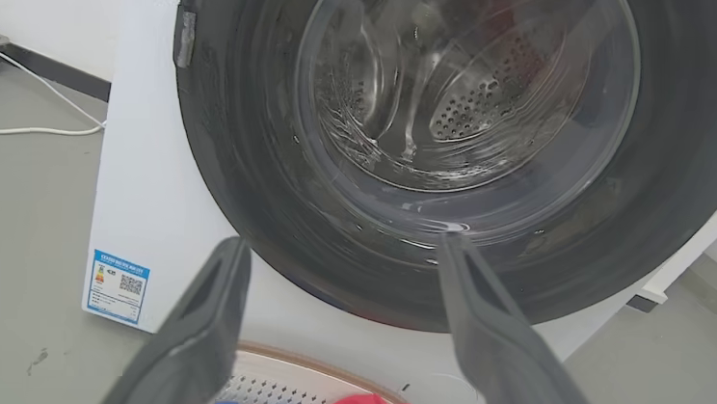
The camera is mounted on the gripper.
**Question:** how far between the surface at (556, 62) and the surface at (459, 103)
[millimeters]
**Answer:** 99 millimeters

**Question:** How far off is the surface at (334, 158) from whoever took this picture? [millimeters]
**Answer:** 507 millimeters

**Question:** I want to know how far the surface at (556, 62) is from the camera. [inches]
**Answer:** 17.3 inches

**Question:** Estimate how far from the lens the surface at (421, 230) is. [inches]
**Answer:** 20.2 inches

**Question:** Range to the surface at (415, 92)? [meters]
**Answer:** 0.482 meters

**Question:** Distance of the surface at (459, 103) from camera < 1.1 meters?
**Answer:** yes

